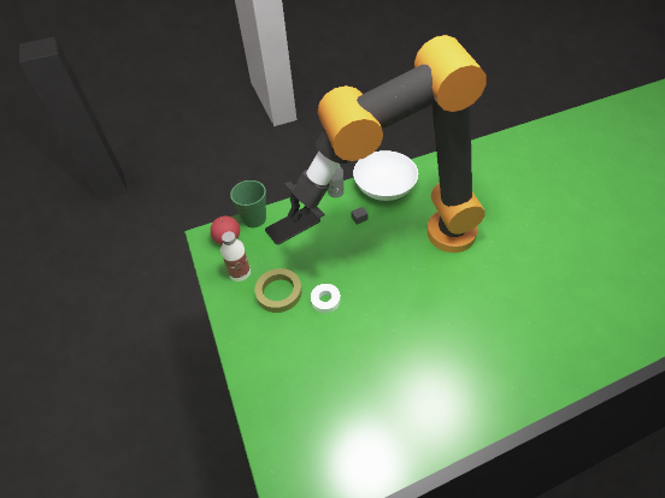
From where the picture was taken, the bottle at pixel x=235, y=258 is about four feet away.
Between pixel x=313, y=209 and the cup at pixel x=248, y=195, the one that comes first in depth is pixel x=313, y=209.
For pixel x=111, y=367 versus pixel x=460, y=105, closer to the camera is pixel x=460, y=105.
